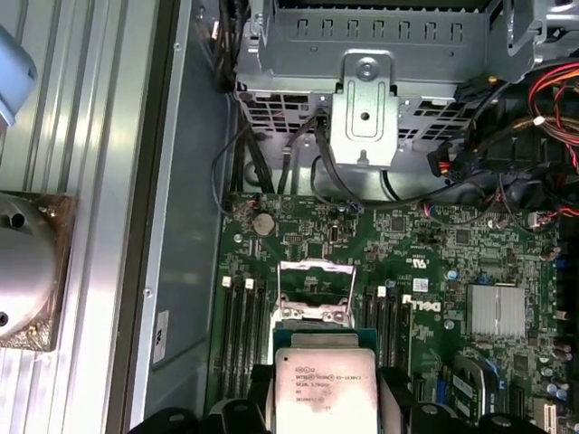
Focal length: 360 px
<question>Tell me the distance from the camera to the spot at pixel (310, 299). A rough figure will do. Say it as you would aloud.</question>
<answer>Three hundred twenty-five millimetres.</answer>
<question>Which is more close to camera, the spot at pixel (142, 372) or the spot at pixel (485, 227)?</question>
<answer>The spot at pixel (142, 372).</answer>
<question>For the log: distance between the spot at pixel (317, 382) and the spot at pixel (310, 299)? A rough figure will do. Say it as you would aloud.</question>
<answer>One hundred eighty-two millimetres.</answer>
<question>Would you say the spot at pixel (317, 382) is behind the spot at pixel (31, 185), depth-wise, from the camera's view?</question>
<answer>No.</answer>
